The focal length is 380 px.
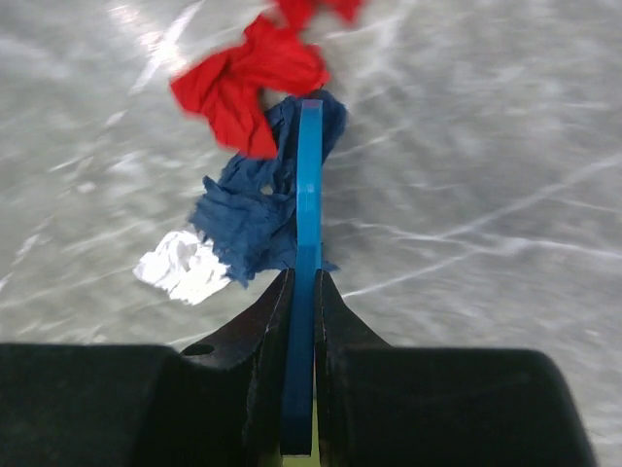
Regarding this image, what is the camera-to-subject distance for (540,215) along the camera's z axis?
23.4 centimetres

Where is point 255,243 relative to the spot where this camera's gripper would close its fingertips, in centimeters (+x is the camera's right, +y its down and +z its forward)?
(-3.3, -1.1, 8.7)

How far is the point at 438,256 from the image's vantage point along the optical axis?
0.254 meters

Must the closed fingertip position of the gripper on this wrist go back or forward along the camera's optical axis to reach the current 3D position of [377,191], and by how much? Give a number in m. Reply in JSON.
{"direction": "forward", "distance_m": 0.086}

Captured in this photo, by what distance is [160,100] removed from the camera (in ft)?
0.717

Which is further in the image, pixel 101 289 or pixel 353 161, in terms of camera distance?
pixel 101 289

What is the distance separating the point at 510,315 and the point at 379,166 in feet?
0.491

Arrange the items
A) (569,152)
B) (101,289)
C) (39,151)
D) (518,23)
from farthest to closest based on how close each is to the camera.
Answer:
(101,289)
(39,151)
(569,152)
(518,23)

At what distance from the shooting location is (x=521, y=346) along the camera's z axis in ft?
0.943

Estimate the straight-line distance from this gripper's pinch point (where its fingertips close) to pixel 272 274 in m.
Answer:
0.127

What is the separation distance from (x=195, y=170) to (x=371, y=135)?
0.110 meters

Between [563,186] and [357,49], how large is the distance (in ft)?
0.473

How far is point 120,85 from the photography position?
8.50 inches

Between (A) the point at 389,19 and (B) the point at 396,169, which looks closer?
(A) the point at 389,19

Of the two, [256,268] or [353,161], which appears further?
[256,268]

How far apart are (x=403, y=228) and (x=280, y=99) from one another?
0.109 metres

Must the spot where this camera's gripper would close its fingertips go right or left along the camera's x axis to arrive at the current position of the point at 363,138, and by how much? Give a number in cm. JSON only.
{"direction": "right", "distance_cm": 3.2}

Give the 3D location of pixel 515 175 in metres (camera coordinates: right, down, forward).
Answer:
(0.116, -0.033, 0.223)

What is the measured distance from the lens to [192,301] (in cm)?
28.8

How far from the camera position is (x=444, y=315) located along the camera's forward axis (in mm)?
279

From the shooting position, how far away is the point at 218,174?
9.37 inches

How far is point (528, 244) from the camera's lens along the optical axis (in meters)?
0.245

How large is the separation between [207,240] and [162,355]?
0.742 ft

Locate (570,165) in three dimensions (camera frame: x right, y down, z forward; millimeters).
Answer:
(145, -38, 218)

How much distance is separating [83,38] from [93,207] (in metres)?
0.106

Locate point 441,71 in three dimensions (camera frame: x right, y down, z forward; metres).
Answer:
(0.065, -0.084, 0.199)

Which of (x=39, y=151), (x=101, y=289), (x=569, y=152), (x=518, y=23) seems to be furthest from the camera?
(x=101, y=289)
